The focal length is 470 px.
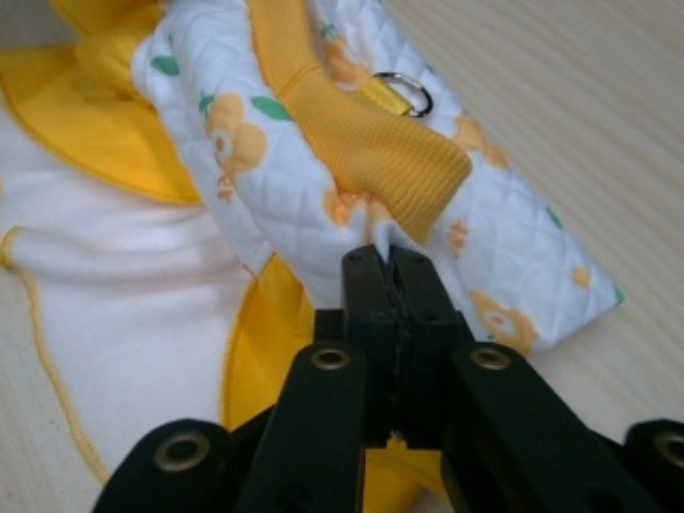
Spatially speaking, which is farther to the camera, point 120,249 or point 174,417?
point 120,249

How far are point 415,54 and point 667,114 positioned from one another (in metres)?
0.12

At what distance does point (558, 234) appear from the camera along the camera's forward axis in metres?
0.15

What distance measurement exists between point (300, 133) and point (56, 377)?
0.388 feet

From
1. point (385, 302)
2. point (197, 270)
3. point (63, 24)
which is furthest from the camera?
point (63, 24)

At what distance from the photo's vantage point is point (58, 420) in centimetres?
14.6

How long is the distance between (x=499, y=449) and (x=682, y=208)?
0.18m

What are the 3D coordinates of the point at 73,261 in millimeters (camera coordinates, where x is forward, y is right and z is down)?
(165, -96, 2)

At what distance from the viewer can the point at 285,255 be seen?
102mm

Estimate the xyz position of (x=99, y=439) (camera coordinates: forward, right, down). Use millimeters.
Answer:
(144, -75, 57)

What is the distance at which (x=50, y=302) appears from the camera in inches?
6.29

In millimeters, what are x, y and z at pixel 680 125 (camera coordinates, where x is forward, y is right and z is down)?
(202, 148, -58)

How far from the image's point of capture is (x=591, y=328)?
16.3 cm

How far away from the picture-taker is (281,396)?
0.06 m

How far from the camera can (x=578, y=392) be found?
154mm

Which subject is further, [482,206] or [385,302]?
[482,206]

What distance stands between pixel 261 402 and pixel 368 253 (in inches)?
3.03

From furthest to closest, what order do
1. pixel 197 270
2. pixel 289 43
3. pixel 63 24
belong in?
pixel 63 24, pixel 197 270, pixel 289 43

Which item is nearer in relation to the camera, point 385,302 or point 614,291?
point 385,302

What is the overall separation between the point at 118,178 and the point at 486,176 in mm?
134

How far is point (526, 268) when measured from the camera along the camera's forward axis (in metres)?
0.15

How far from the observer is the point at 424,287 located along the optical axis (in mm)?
83

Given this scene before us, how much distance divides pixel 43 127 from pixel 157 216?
0.06 m
